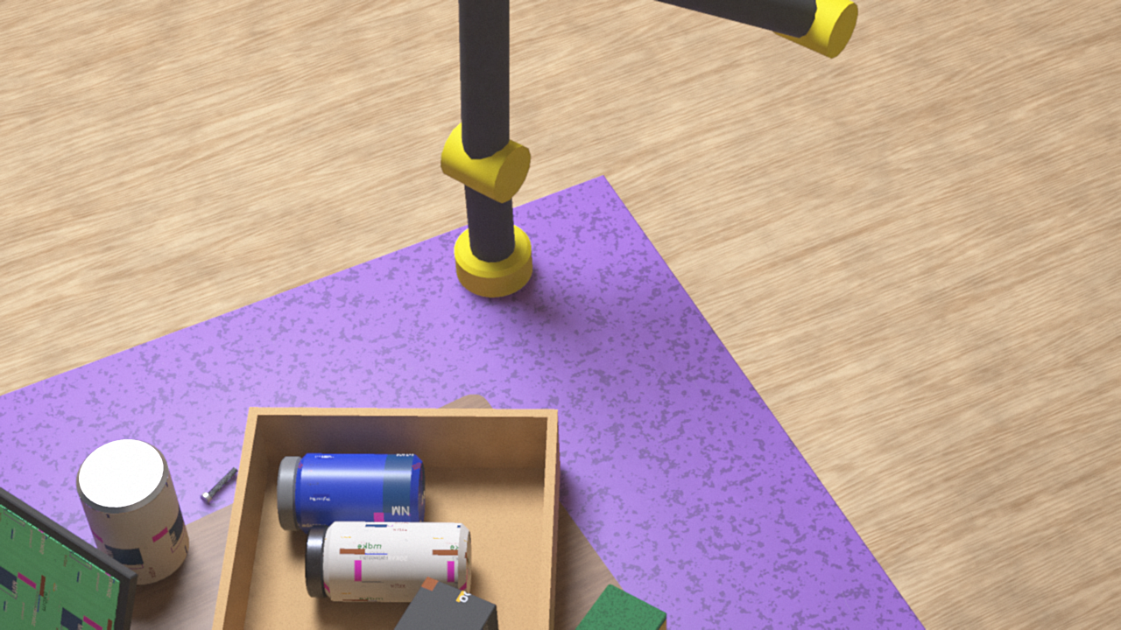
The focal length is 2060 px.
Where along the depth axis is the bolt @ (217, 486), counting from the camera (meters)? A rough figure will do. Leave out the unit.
1.8
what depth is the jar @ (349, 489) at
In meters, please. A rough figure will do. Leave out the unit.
1.7
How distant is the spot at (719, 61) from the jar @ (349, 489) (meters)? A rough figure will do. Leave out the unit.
1.6
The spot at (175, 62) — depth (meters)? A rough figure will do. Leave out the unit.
3.1
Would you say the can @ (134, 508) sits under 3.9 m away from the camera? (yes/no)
Yes
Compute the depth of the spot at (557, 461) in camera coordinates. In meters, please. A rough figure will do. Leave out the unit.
1.7
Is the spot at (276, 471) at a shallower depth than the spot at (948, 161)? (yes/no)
Yes
